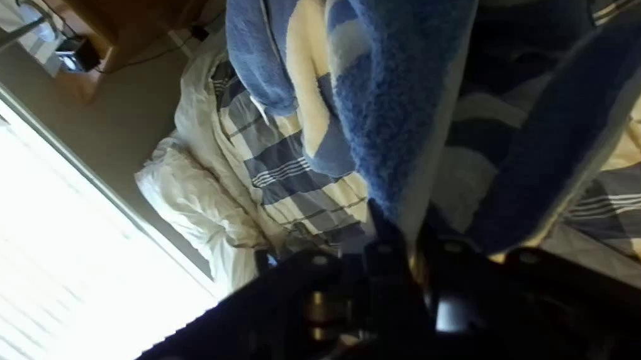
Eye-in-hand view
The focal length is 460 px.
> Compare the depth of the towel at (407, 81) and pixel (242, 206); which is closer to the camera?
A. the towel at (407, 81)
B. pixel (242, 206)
A
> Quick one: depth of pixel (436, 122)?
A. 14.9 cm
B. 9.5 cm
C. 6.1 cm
A
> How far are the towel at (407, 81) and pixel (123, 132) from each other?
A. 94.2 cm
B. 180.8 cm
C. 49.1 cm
B
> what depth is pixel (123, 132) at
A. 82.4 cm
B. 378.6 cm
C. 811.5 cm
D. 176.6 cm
D
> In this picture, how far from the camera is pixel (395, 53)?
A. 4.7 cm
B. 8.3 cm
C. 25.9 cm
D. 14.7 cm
D
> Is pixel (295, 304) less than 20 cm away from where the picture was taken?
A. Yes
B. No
A
